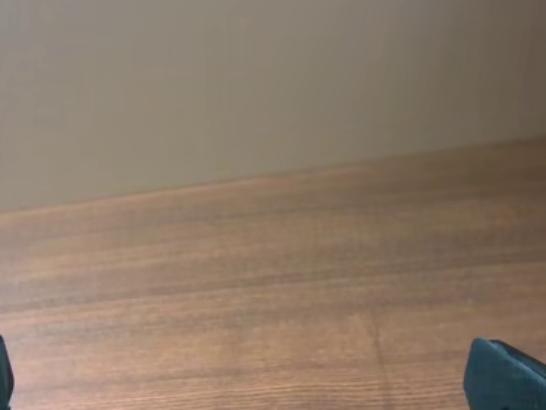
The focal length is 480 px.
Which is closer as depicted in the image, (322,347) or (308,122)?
(322,347)

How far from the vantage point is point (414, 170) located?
58.0cm

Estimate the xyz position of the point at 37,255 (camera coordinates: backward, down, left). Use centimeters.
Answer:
(-51.8, 5.6, 26.3)

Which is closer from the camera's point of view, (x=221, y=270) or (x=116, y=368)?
(x=116, y=368)

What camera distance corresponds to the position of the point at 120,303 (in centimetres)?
42.4

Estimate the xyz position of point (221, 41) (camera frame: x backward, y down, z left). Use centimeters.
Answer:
(-53.6, -18.8, 5.9)

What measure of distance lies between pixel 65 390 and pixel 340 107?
1.378 feet

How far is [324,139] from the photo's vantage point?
0.60 m

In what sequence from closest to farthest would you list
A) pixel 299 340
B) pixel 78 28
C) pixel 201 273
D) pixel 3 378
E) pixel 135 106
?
pixel 3 378 < pixel 299 340 < pixel 201 273 < pixel 78 28 < pixel 135 106

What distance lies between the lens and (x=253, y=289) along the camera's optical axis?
420mm

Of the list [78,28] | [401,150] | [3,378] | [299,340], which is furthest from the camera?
[401,150]

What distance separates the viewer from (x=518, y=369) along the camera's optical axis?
0.08 meters

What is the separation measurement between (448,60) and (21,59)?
0.50 metres

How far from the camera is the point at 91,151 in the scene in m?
0.60

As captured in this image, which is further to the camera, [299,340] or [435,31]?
[435,31]

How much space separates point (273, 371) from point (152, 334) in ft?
0.36

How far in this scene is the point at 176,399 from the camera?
12.78 inches

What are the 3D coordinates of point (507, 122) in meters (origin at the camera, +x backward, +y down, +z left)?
(-0.599, -0.103, -0.290)

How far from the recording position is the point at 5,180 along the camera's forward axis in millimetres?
616

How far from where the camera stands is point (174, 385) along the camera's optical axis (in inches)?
13.14

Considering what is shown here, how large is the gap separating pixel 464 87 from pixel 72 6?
465 mm

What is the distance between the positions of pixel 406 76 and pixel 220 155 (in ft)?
0.81

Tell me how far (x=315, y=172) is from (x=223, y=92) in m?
0.15
